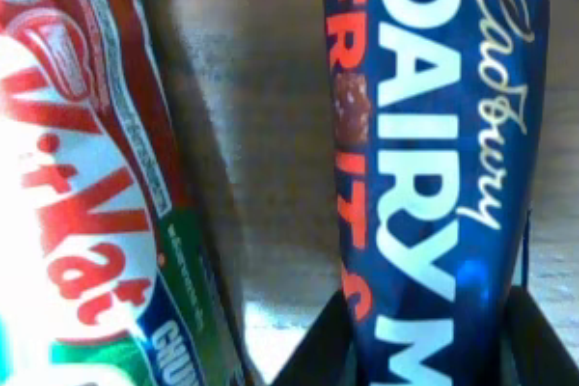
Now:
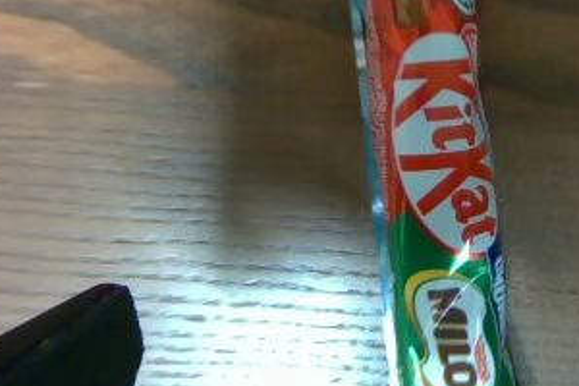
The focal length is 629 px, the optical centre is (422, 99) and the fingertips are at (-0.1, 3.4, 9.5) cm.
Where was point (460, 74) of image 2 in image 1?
[21, 93]
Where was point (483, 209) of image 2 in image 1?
[113, 273]
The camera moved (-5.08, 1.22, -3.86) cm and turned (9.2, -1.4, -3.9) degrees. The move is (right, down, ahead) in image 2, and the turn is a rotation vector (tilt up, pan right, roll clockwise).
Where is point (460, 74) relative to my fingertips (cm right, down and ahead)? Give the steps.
Same point in image 1: (21, 93)
Lens distortion: small
Corrected for the turn = (21, 93) rotated by (-9.2, 1.4, 3.9) degrees = (37, 167)
Parallax in x = 37 - 460 = -423 px
Pixels from centre = 37 - 422 = -385 px
Depth = (focal length * move right - pixels from centre * move ahead) / parallax = (629 * (-5.08) - (-385) * (-3.86)) / (-423) = (-3195.32 - 1486.1) / (-423) = -4681.42 / (-423) = 11.1 cm
Right of the camera = (x - centre x) * depth / focal length = (460 - 422) * 11.1 / 629 = 0.7 cm
Down from the camera = (y - centre y) * depth / focal length = (74 - 99) * 11.1 / 629 = -0.4 cm
From the fingertips = (right, down, depth) - fingertips = (0.7, -0.4, 11.1) - (-0.1, 3.4, 9.5) = (0.8, -3.8, 1.6) cm
Would the fingertips close on that exact spot? no
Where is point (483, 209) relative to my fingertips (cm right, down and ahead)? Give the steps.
Same point in image 1: (113, 273)
Lens distortion: small
Corrected for the turn = (113, 273) rotated by (-9.2, 1.4, 3.9) degrees = (100, 362)
Parallax in x = 100 - 483 = -383 px
Pixels from centre = 100 - 422 = -322 px
Depth = (focal length * move right - pixels from centre * move ahead) / parallax = (629 * (-5.08) - (-322) * (-3.86)) / (-383) = (-3195.32 - 1242.92) / (-383) = -4438.24 / (-383) = 11.6 cm
Right of the camera = (x - centre x) * depth / focal length = (483 - 422) * 11.6 / 629 = 1.1 cm
Down from the camera = (y - centre y) * depth / focal length = (209 - 99) * 11.6 / 629 = 2.0 cm
From the fingertips = (right, down, depth) - fingertips = (1.1, 2.0, 11.6) - (-0.1, 3.4, 9.5) = (1.2, -1.4, 2.1) cm
Would the fingertips close on that exact spot? no
